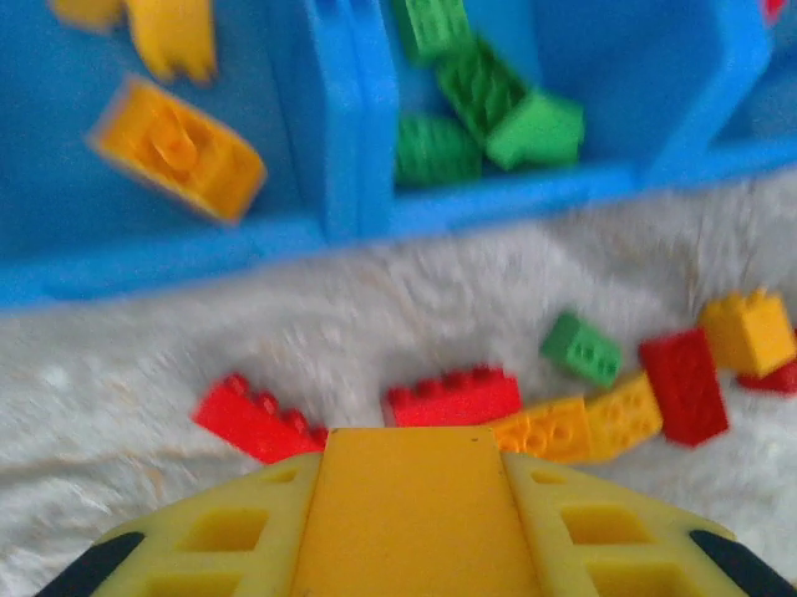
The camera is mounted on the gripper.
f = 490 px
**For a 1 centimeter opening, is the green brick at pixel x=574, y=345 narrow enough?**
no

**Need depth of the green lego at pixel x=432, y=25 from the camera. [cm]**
It's about 24.8 centimeters away.

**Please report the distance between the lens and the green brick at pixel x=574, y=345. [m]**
About 0.254 meters from the camera.

